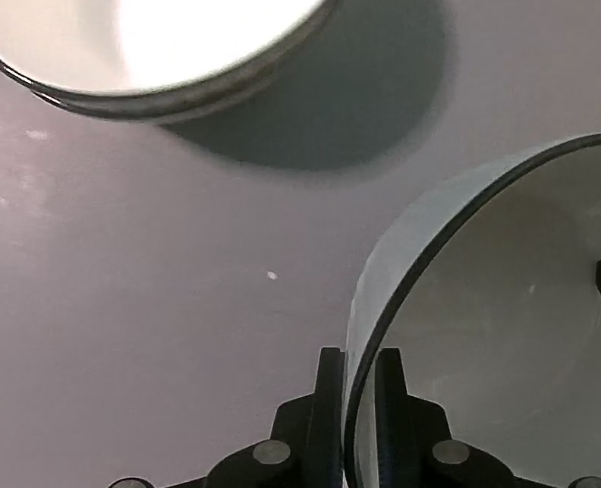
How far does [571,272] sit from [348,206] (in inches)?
3.21

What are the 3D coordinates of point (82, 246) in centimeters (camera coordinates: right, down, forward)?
(-8.3, 0.1, 16.2)

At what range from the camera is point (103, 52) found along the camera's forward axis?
129 mm

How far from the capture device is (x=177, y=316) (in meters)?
0.166

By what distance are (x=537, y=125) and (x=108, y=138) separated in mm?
172

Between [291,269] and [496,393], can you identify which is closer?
[496,393]

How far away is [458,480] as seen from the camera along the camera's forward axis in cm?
6.7

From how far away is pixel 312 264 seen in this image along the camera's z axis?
169mm

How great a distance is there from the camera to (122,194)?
16.2 centimetres

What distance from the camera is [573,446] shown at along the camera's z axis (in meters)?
0.124

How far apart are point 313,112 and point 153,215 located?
69 mm

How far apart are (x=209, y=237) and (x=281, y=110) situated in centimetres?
5.3

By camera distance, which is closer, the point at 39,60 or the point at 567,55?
the point at 39,60

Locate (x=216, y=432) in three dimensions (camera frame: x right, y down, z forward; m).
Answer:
(-0.034, 0.073, 0.169)

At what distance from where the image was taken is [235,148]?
0.539 feet

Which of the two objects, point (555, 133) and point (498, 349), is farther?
point (555, 133)

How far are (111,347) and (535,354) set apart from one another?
150 mm

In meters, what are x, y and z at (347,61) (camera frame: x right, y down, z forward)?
(0.016, -0.069, 0.165)

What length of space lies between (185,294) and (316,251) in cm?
5.1

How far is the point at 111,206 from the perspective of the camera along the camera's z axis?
0.532 ft

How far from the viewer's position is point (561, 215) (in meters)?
0.118
